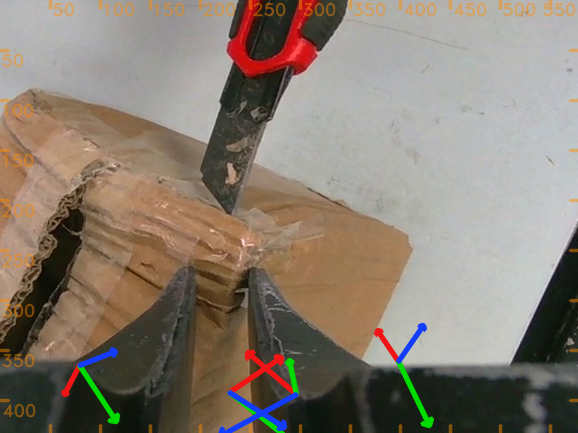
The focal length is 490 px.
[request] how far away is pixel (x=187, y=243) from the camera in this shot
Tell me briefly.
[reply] The distance from the camera to pixel (x=187, y=243) is 142 millimetres.
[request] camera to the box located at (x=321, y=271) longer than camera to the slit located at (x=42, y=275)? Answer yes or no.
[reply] yes
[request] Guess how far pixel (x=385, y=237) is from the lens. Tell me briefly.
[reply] Looking through the camera, pixel (x=385, y=237) is about 274 millimetres away.
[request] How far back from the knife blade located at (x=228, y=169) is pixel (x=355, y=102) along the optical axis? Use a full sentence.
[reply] Pixel (x=355, y=102) is more remote from the camera than the knife blade located at (x=228, y=169) by 195 millimetres.
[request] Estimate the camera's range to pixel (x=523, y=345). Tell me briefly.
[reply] Pixel (x=523, y=345) lies at roughly 304 millimetres from the camera.
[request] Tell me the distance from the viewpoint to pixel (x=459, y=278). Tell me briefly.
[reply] The distance between the lens and pixel (x=459, y=278) is 318 millimetres.
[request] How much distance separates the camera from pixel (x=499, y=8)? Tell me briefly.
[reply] The image puts pixel (x=499, y=8) at a depth of 325 millimetres.
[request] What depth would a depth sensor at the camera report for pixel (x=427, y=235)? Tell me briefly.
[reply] Along the camera's viewing axis, pixel (x=427, y=235) is 327 millimetres out.
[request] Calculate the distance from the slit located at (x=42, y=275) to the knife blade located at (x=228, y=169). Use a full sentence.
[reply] As the crow flies, the slit located at (x=42, y=275) to the knife blade located at (x=228, y=169) is 77 millimetres.
